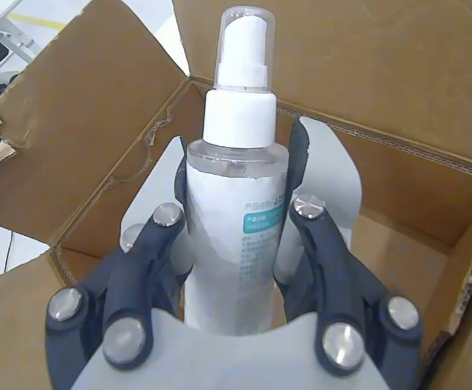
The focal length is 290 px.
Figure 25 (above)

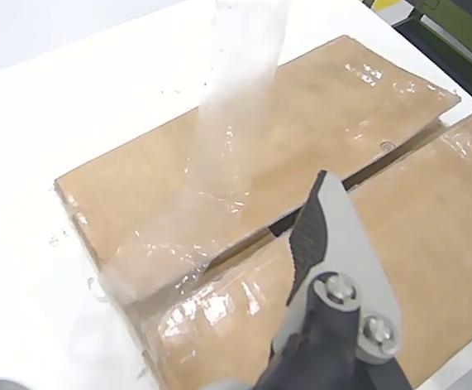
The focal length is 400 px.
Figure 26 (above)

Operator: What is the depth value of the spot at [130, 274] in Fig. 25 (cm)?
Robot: 7.6
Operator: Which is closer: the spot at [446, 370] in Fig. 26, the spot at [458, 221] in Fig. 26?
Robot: spot at [458, 221] in Fig. 26
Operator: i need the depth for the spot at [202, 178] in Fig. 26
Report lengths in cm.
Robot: 30.5
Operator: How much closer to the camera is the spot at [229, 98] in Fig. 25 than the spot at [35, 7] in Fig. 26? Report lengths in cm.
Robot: 124.7
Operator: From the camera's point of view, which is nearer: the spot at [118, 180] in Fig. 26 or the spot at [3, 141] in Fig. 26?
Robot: spot at [118, 180] in Fig. 26
